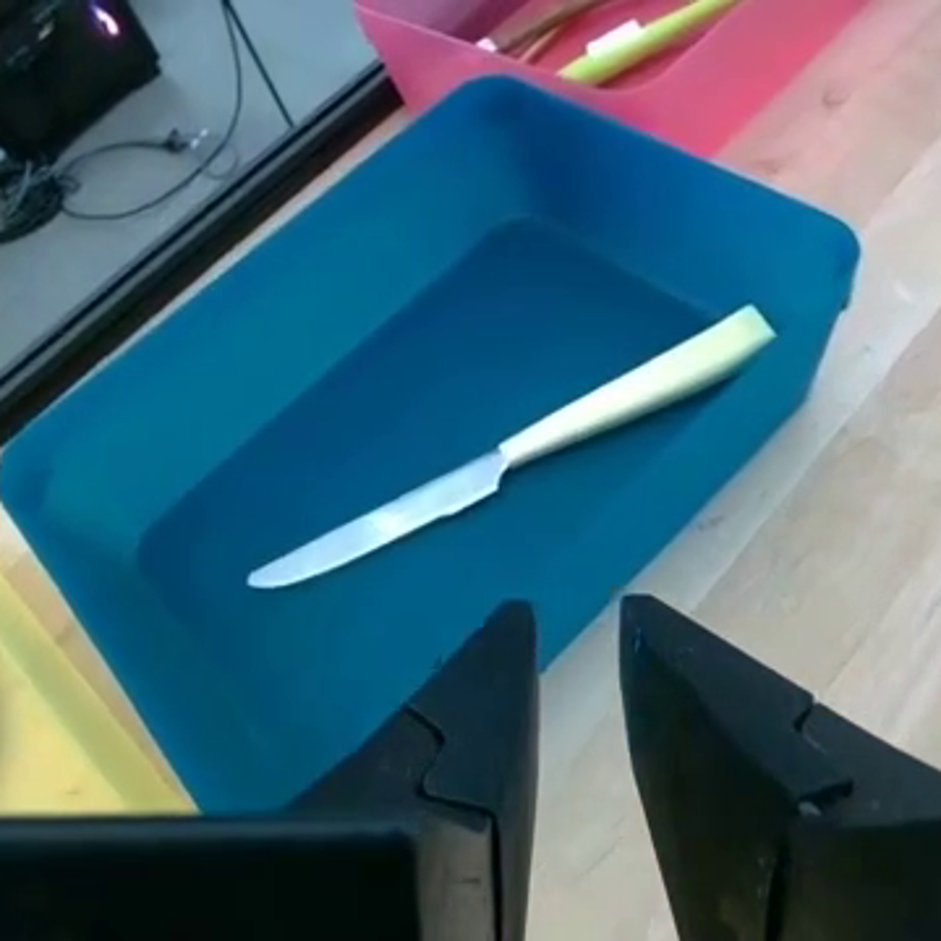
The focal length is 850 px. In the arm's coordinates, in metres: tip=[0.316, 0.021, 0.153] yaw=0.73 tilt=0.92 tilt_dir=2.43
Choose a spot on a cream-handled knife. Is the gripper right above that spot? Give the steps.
Cream-handled knife: pixel (701, 362)
Where the gripper would land: (624, 841)
Gap right in the picture ≈ 0.041 m
Gap up in the picture ≈ 0.159 m
Picture right, in the arm's axes = (cos(yaw), sin(yaw)) = (cos(0.73), sin(0.73)) = (0.745, 0.667)
Picture up, in the arm's axes = (-sin(yaw), cos(yaw)) = (-0.667, 0.745)
Move = gap right * picture right + gap up * picture up = 0.041 * (0.745, 0.667) + 0.159 * (-0.667, 0.745) = (-0.076, 0.146) m
Goal = tip + move = (0.316, 0.021) + (-0.076, 0.146) = (0.240, 0.167) m
Distance to move = sqrt((-0.076)^2 + 0.146^2) = 0.165 m
Lined up (within 0.02 m)? 0.165 >= 0.02, so no
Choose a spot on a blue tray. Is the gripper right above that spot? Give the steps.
Blue tray: pixel (531, 247)
Where the gripper would land: (624, 841)
Gap right in the picture ≈ -0.022 m
Gap up in the picture ≈ 0.250 m
Picture right, in the arm's axes = (cos(yaw), sin(yaw)) = (cos(0.73), sin(0.73)) = (0.745, 0.667)
Picture up, in the arm's axes = (-sin(yaw), cos(yaw)) = (-0.667, 0.745)
Move = gap right * picture right + gap up * picture up = -0.022 * (0.745, 0.667) + 0.250 * (-0.667, 0.745) = (-0.183, 0.172) m
Goal = tip + move = (0.316, 0.021) + (-0.183, 0.172) = (0.133, 0.193) m
Distance to move = sqrt((-0.183)^2 + 0.172^2) = 0.251 m
Lined up (within 0.02 m)? 0.251 >= 0.02, so no
